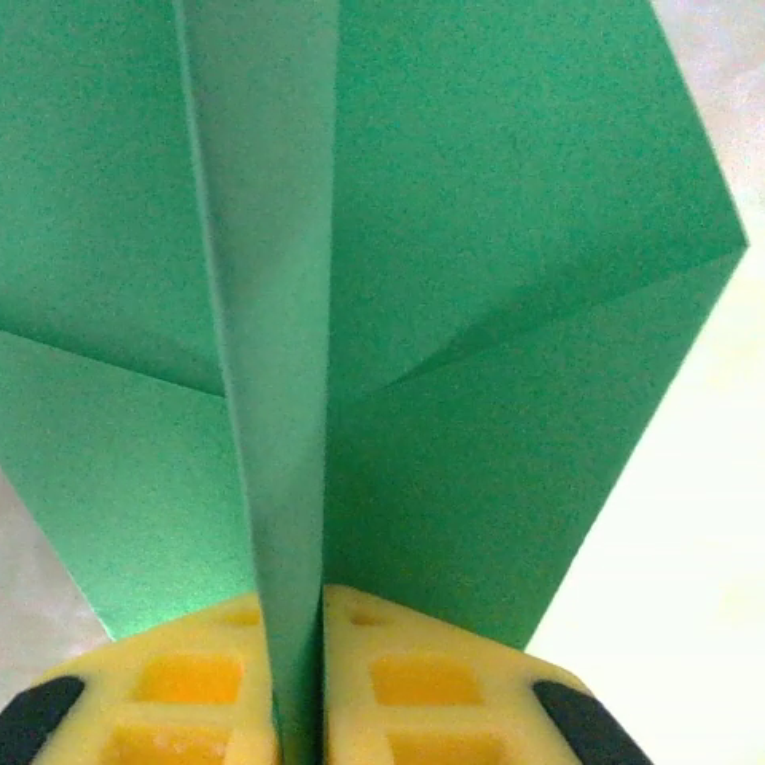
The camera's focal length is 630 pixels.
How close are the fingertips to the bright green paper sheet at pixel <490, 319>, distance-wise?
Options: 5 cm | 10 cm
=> 5 cm
